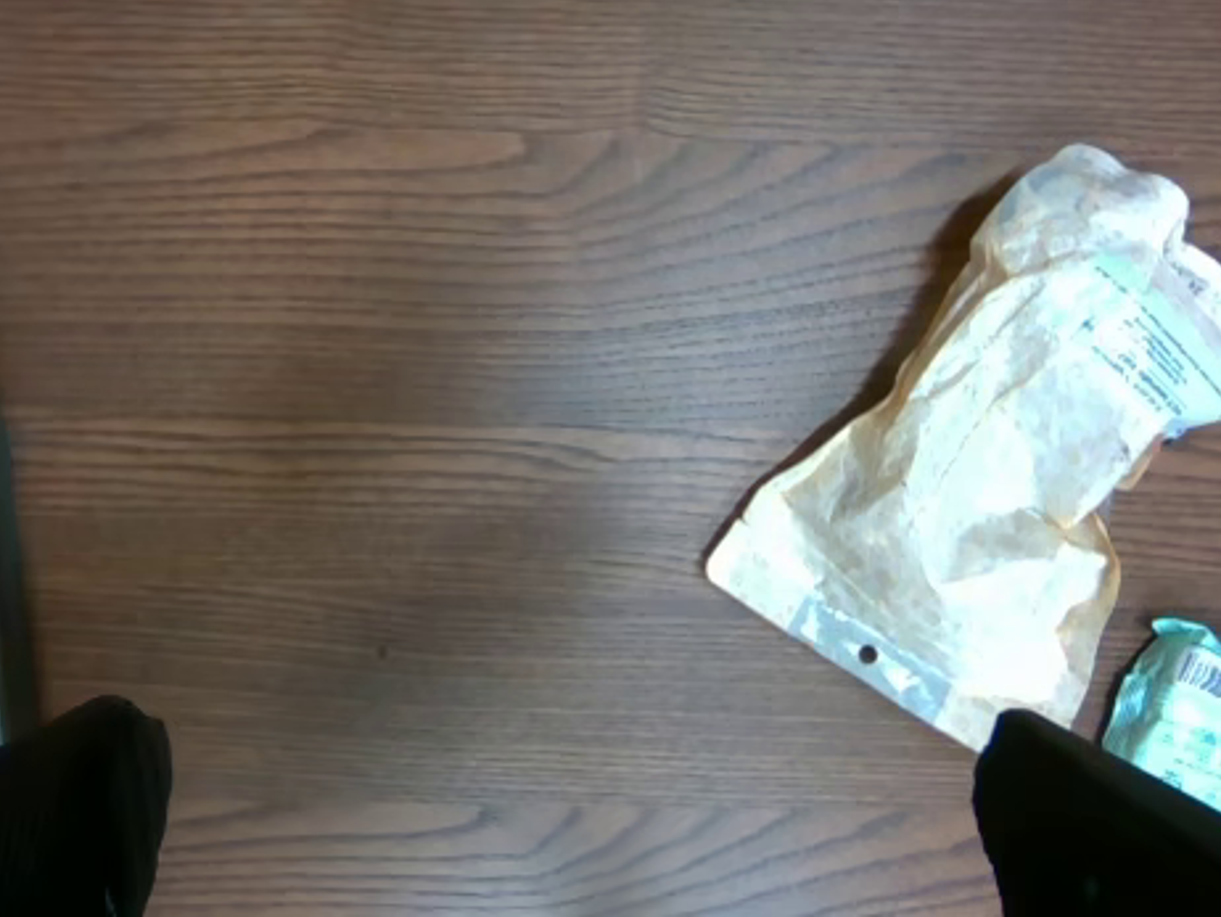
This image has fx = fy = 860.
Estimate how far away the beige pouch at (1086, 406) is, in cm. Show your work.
True size ~ 20.9 cm
Edge pixels: (843, 664), (1219, 267)
Apparent size = sqrt((1219 - 843)**2 + (664 - 267)**2) = 547 px
Depth = focal length * true size / apparent size = 860 * 20.9 / 547 = 32.9 cm
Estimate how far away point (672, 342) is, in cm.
36.3
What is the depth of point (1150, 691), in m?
0.35
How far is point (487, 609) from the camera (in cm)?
36.4
